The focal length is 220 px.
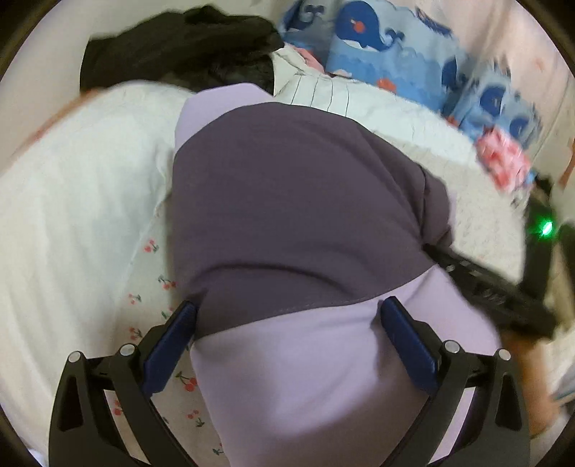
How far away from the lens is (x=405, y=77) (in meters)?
0.667

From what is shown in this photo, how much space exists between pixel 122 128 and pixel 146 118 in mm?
45

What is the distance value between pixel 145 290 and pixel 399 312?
19.6 cm

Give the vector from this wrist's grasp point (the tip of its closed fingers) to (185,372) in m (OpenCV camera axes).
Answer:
(-0.079, 0.067, 0.006)

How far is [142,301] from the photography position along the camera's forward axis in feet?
0.520

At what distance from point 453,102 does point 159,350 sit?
1331 millimetres

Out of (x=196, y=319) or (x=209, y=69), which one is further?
(x=209, y=69)

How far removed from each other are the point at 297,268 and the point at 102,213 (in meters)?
0.181

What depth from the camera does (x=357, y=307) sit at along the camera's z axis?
0.357ft

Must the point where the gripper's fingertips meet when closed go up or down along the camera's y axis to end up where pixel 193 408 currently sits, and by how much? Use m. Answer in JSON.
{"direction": "down", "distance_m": 0.092}

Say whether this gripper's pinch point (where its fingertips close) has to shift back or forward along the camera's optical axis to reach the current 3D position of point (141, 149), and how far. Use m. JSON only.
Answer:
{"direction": "forward", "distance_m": 0.066}

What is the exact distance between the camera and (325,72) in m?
0.699

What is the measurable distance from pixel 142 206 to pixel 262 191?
14.9cm

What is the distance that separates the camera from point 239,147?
0.439 feet

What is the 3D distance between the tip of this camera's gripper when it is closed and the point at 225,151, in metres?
0.103

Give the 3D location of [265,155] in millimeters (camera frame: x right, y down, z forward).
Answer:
(-14, -54, 131)

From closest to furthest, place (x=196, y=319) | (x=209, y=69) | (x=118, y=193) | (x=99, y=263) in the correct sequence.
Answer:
1. (x=196, y=319)
2. (x=99, y=263)
3. (x=118, y=193)
4. (x=209, y=69)

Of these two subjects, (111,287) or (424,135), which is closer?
(111,287)

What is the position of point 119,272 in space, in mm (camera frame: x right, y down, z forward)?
(-150, 28, 154)

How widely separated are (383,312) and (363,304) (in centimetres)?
1.2

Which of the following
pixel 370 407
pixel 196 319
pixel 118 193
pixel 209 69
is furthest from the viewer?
pixel 209 69

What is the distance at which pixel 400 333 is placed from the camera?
86 mm

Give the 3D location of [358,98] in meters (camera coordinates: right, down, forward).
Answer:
(0.236, -0.473, 0.595)

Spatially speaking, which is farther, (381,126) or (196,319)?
(381,126)

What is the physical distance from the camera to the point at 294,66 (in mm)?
581

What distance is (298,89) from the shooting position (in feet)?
1.813

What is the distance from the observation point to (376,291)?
0.117 metres
